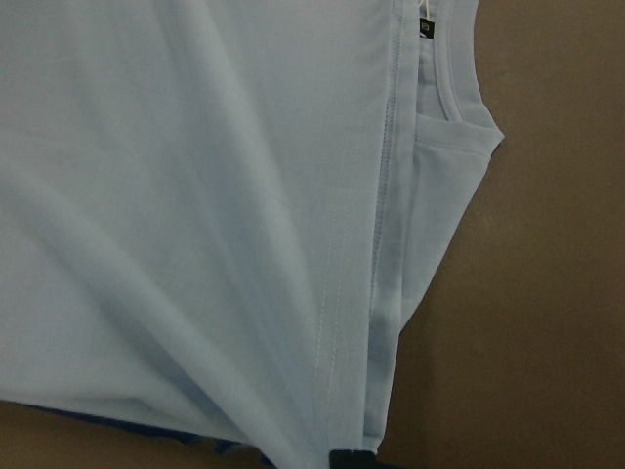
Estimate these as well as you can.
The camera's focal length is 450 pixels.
(1) What's the depth of the surface at (x=291, y=251) in this frame?
Solution: Approximately 8.6 inches.
(2) Tell me the distance from the viewpoint to the surface at (x=439, y=291).
Solution: The camera is 8.4 inches from the surface at (x=439, y=291).
(3) Please identify which of the surface at (x=304, y=230) and the surface at (x=574, y=98) is nearest the camera.
Solution: That would be the surface at (x=304, y=230).
